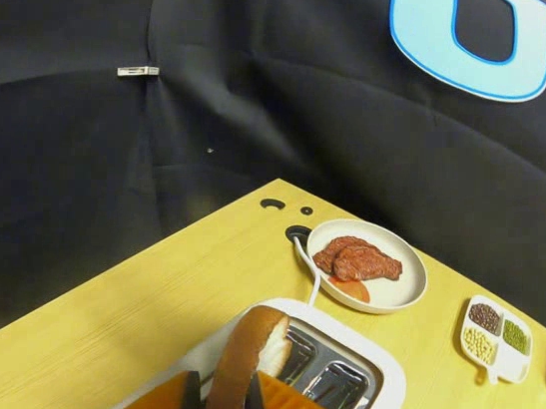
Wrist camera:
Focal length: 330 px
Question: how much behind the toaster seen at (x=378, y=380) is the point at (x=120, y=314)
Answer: 190 millimeters

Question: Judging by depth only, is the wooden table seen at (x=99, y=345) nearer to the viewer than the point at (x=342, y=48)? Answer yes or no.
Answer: yes

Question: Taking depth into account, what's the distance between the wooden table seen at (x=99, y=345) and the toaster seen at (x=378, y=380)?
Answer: 307 millimeters

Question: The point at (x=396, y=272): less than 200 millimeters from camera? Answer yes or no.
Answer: no

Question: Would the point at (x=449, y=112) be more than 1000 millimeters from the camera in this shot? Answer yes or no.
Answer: no

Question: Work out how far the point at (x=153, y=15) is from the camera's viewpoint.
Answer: 610 millimeters

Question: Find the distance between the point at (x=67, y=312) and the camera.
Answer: 334 millimeters

